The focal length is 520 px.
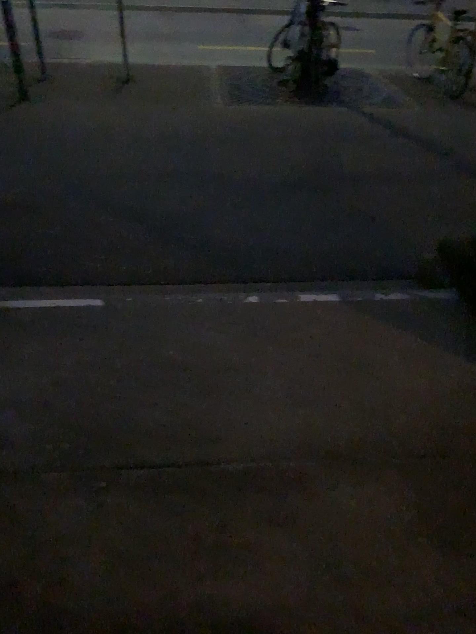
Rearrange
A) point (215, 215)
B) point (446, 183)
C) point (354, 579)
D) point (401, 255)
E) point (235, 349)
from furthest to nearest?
point (446, 183), point (215, 215), point (401, 255), point (235, 349), point (354, 579)

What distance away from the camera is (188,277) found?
2.83 m

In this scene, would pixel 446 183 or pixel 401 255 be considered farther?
pixel 446 183

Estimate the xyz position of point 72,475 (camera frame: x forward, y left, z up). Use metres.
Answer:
(1.58, 0.50, -0.50)

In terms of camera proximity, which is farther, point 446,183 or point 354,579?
point 446,183

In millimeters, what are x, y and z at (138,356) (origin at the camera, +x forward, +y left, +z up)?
(2043, 382, -181)

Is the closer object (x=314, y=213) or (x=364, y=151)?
(x=314, y=213)

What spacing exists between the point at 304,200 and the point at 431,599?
2807mm

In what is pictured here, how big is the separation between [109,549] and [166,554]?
0.15 metres

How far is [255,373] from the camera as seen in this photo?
1977 mm

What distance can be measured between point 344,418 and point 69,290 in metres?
1.41

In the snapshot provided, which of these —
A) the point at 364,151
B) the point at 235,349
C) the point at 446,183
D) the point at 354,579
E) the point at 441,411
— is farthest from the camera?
the point at 364,151

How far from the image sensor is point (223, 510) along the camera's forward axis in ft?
4.94

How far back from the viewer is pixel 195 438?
1.72 m

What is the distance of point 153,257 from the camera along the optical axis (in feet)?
9.75

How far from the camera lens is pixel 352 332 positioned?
7.21ft

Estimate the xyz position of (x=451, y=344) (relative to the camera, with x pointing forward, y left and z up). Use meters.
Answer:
(2.15, -0.88, -0.14)

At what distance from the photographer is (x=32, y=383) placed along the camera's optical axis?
1.90 meters

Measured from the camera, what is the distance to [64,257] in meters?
2.95

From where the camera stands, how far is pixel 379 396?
1.89 metres

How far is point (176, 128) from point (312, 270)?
2753 millimetres

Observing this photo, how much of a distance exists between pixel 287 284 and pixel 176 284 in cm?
56

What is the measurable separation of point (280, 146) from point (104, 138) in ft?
5.12
